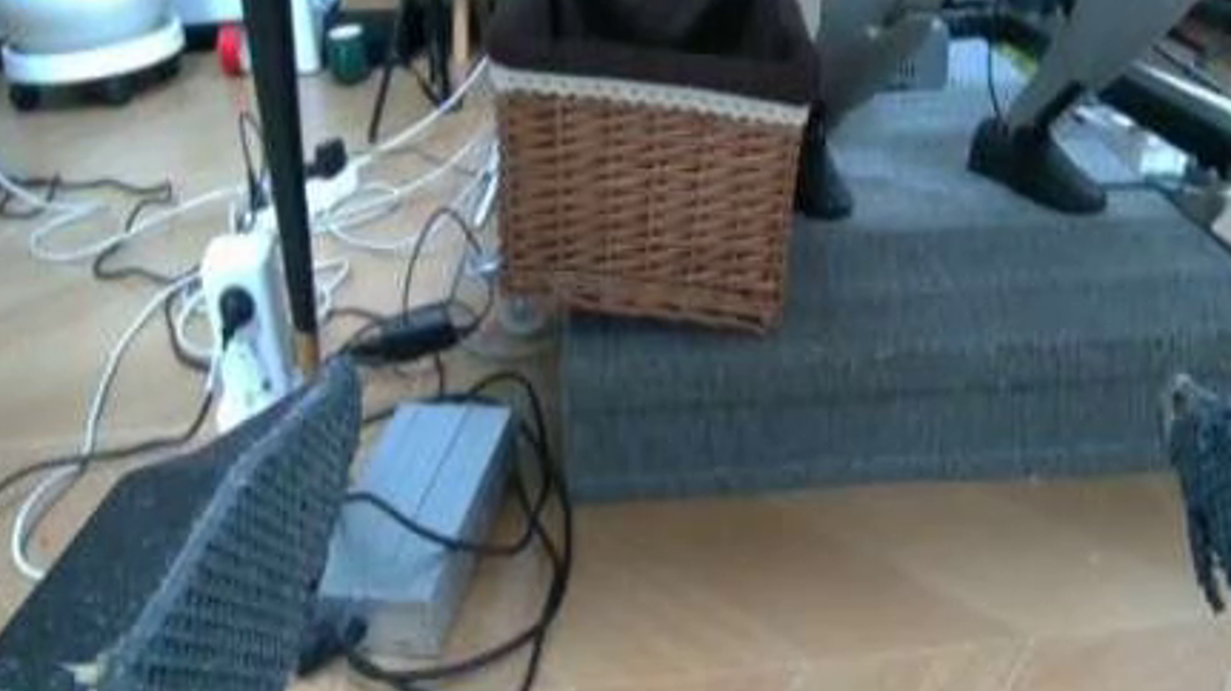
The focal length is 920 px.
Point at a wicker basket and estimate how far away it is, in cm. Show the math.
Position in the image: (646, 195)
Endpoints: (501, 183), (790, 219)
Span in the image = √((790 − 501)² + (219 − 183)²) = 291 px
True span ≈ 28.3 cm
Distance = focal length × true span / span in the image = 920 × 28.3 / 291 = 89.5 cm
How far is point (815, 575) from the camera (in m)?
0.848
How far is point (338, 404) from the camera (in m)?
0.121
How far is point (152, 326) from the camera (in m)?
1.269
